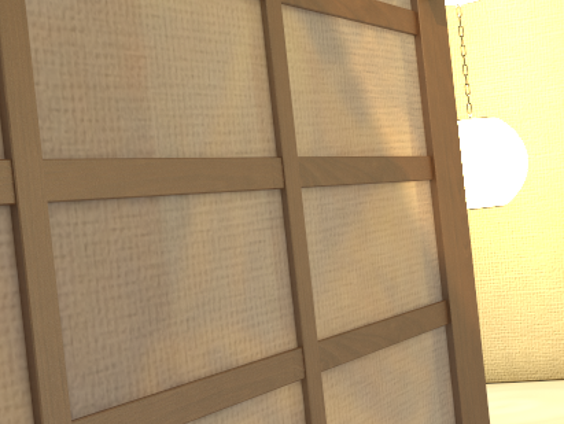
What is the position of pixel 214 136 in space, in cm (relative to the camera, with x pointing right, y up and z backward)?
(-6, 6, -107)

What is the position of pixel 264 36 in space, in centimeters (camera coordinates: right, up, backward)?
(-2, 17, -116)

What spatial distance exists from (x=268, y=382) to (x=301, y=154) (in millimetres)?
238

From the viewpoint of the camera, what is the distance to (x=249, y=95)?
1.13 metres

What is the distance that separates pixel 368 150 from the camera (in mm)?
1349

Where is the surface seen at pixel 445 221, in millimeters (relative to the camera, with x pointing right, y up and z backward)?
(203, -12, -1509)

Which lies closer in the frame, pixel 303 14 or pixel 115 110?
pixel 115 110

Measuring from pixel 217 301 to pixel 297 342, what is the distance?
142mm

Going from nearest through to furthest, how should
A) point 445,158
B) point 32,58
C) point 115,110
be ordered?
point 32,58
point 115,110
point 445,158

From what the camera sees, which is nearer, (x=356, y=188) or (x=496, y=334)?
(x=356, y=188)

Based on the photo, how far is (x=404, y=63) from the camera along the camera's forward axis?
57.7 inches

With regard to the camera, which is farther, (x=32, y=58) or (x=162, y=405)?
(x=162, y=405)

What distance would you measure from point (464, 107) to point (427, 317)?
11.2ft

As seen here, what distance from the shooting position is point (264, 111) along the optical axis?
1147 millimetres

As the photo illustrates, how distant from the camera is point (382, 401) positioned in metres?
1.32

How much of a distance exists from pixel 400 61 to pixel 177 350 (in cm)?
60

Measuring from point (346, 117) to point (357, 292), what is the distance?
188 millimetres

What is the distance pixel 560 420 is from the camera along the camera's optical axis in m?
3.74

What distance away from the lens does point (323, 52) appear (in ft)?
4.17

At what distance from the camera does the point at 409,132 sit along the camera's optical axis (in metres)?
1.46

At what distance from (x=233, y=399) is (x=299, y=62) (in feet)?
1.18

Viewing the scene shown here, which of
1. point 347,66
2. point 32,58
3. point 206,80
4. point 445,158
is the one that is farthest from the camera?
point 445,158

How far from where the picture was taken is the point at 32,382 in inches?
32.7
